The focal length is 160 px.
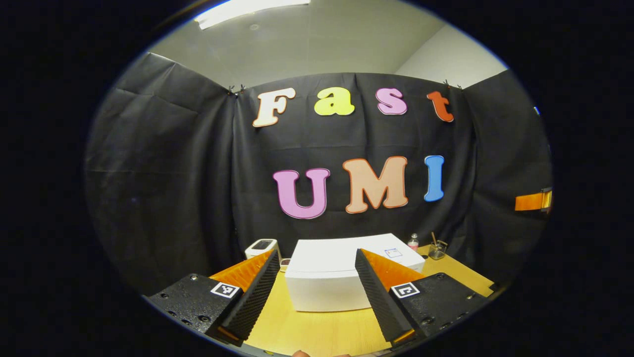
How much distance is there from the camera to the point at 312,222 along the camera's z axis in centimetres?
81.9

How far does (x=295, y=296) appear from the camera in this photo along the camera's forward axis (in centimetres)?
34.6

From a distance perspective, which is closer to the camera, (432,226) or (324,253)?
(324,253)

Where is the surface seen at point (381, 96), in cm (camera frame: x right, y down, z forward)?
(39.8, -58.7, 77.9)

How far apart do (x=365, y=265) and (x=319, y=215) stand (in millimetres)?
707

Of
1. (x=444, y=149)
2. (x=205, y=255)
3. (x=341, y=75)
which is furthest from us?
(x=341, y=75)

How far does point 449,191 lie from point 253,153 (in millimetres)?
1236

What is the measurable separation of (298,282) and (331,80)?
1.188 meters

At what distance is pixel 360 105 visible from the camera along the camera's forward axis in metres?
0.794

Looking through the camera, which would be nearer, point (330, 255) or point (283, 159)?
point (330, 255)

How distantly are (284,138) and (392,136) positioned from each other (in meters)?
0.603

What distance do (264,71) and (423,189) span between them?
4.833 ft

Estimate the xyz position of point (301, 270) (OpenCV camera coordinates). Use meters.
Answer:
(-0.039, 0.284, 0.379)

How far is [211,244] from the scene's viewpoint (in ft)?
2.091

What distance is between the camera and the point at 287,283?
1.141ft

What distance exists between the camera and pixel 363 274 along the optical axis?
4.24 inches

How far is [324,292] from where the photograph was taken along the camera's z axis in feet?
1.121

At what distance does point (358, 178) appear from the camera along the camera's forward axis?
0.764 m

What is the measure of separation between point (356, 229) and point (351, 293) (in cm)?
46.2

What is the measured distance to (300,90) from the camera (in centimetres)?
87.6

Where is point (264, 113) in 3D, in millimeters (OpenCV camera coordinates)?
(-330, -498, 900)

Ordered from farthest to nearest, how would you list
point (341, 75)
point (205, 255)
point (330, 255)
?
point (341, 75), point (205, 255), point (330, 255)
